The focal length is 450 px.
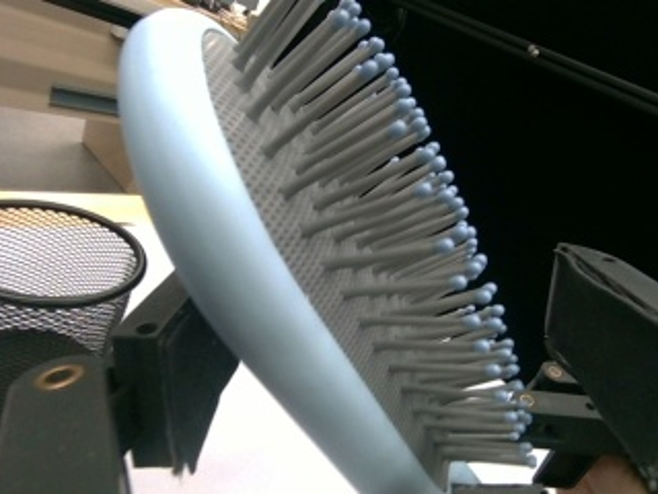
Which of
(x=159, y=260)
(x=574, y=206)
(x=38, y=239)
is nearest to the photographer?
(x=38, y=239)

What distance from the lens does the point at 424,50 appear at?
129.2 cm

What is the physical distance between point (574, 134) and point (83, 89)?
1354mm

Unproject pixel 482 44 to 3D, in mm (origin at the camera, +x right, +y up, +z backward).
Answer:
(404, 533, -1151)

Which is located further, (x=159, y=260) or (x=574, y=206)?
(x=574, y=206)

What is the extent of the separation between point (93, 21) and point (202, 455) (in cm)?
135.5

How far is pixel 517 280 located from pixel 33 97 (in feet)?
4.66

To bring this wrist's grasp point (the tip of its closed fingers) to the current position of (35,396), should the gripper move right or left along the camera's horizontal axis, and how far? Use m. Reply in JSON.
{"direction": "left", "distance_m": 0.049}

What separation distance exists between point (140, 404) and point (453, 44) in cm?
134.4

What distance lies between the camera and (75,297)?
0.20 metres

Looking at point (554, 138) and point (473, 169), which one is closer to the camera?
point (554, 138)

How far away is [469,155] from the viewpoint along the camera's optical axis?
3.973 feet

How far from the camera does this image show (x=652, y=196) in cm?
90.8

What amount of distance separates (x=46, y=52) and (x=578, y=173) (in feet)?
4.61

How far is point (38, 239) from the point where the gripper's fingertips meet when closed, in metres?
0.22

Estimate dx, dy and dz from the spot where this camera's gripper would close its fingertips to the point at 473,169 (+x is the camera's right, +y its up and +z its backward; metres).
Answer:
(0.384, 0.219, -1.094)

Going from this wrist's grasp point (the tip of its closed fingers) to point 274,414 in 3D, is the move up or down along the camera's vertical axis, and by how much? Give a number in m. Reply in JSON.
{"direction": "down", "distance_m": 0.111}

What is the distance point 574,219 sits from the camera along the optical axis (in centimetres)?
102.6

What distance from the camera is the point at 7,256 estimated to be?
0.24 meters

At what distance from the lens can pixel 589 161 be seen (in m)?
0.99

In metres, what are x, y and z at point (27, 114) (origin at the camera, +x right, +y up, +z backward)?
(-1.303, 0.575, -1.983)

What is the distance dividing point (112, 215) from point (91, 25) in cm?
104.7

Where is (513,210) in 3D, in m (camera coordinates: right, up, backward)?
(0.477, 0.093, -1.133)

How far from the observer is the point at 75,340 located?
21.6 centimetres

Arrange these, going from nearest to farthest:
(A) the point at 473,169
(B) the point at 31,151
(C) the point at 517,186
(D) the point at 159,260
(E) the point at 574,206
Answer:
1. (D) the point at 159,260
2. (E) the point at 574,206
3. (C) the point at 517,186
4. (A) the point at 473,169
5. (B) the point at 31,151

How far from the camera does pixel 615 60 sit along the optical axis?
93.3cm

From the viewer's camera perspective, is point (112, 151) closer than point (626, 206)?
No
